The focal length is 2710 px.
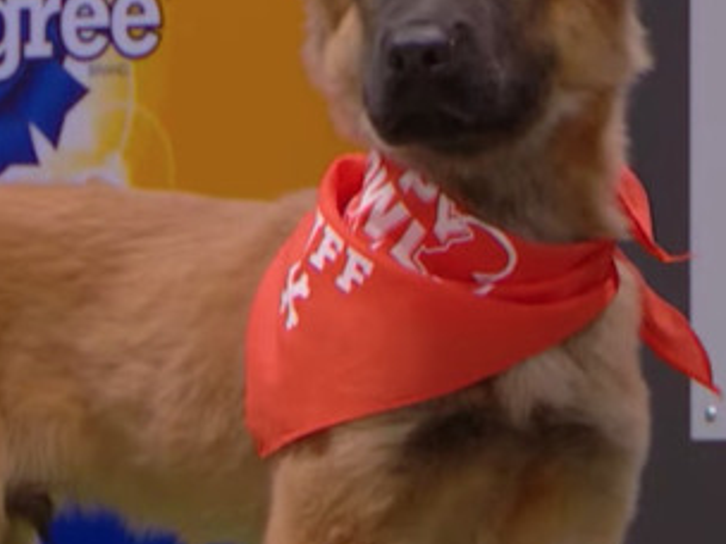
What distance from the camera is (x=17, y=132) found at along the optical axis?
7.08m

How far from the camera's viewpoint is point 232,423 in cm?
483

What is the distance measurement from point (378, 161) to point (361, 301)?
0.96 feet

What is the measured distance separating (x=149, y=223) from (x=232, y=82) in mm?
1772

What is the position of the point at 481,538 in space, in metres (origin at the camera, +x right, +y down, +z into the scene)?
(0.19, 0.44, 4.44)

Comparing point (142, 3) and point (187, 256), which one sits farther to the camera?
point (142, 3)

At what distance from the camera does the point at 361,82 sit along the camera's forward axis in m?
4.28

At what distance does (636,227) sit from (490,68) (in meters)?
0.65

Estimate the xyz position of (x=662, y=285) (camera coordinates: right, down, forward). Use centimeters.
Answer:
(72, 3, 654)

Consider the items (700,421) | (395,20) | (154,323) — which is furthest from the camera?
(700,421)

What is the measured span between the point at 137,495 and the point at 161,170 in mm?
1961

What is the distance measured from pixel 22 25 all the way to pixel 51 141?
1.04 ft

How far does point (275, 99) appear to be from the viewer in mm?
6872

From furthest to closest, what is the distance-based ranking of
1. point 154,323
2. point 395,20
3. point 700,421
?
1. point 700,421
2. point 154,323
3. point 395,20

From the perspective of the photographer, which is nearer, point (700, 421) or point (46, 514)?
point (46, 514)

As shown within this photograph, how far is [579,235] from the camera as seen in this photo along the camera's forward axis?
4.45 m

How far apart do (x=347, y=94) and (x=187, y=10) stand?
2.63m

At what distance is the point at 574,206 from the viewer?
4.46 metres

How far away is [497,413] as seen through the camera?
4299 mm

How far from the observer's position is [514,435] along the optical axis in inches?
170

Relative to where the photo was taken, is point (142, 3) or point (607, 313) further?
point (142, 3)

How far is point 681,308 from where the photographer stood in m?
6.52

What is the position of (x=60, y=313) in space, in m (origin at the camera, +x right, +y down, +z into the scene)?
(-0.57, 0.08, 5.08)
